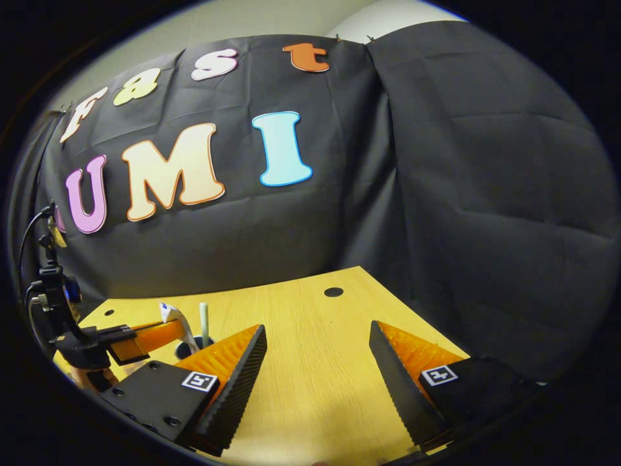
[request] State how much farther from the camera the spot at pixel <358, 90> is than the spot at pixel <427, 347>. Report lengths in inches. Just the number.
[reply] 21.4
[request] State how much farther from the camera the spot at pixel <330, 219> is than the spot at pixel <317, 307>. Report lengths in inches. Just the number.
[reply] 9.2
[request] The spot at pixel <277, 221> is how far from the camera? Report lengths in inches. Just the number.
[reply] 25.8
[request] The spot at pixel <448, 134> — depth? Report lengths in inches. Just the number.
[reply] 18.4
